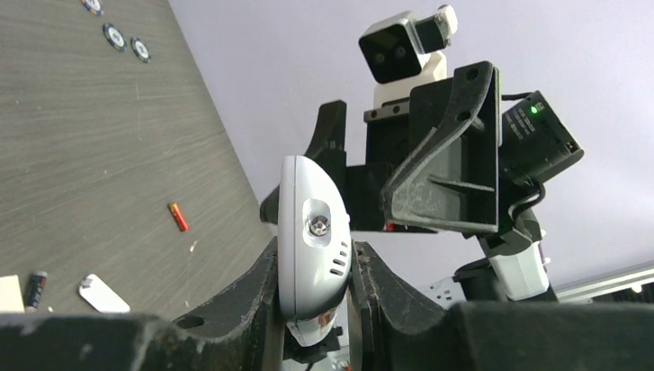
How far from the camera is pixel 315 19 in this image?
0.78m

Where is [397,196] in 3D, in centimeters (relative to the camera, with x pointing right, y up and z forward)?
(3.2, -0.5, 17.6)

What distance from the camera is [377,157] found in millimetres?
295

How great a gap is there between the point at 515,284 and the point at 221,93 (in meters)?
0.66

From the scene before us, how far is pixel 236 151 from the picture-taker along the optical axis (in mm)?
855

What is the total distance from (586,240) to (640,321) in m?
0.94

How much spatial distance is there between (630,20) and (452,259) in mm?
561

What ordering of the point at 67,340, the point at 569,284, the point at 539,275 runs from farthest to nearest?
the point at 569,284, the point at 539,275, the point at 67,340

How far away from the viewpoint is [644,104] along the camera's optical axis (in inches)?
28.95

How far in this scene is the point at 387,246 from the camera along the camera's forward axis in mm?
872

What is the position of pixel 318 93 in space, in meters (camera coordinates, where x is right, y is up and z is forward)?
(-0.017, 0.190, 0.812)

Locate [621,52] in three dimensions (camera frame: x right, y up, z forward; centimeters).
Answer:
(54.9, 24.8, 72.2)

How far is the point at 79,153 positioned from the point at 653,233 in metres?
1.02

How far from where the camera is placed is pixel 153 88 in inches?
24.18

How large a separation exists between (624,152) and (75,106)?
0.93 m

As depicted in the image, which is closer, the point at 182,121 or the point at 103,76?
the point at 103,76

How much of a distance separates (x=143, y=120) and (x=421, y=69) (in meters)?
0.43

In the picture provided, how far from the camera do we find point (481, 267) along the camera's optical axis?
1.888 ft

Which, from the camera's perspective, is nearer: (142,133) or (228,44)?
(142,133)

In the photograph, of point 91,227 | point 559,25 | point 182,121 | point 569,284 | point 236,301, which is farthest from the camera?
point 569,284

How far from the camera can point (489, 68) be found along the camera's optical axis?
22.3cm

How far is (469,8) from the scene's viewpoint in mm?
739

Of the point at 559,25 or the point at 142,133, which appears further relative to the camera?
the point at 559,25
